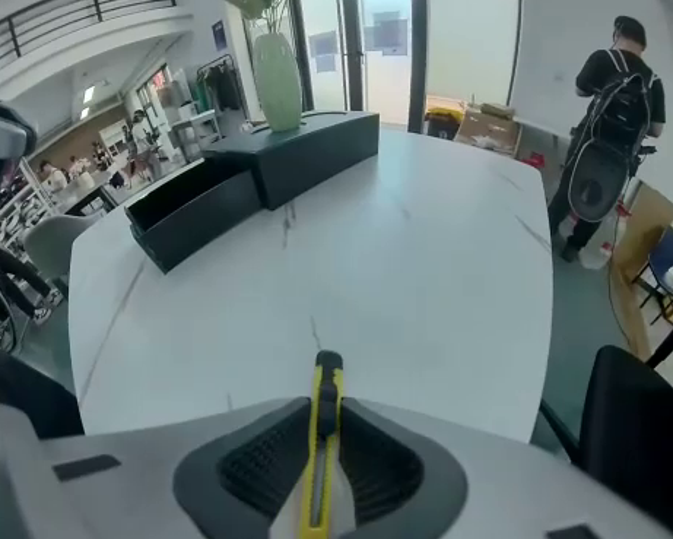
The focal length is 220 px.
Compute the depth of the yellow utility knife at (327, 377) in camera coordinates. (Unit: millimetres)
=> 110 mm
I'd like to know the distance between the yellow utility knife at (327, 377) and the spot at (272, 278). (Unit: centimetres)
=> 9 cm
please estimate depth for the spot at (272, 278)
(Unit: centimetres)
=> 17 cm
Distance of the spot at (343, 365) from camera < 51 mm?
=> no
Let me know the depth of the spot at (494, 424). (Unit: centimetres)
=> 9 cm
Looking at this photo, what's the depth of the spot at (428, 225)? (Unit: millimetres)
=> 211 mm
